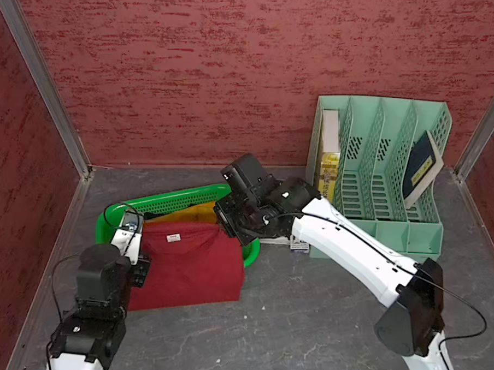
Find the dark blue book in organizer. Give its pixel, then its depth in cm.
(425, 161), 104.0 cm
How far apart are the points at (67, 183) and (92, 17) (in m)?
0.495
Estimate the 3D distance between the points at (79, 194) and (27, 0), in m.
0.549
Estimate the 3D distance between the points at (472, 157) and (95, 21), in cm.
111.8
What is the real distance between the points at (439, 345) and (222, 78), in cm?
77.5
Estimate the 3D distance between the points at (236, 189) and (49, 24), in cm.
64.7
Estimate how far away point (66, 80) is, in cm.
104.1
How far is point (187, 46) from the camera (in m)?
0.958
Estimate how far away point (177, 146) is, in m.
1.207
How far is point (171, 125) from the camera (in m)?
1.149
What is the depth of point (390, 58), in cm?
97.7
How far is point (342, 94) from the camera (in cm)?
105.1
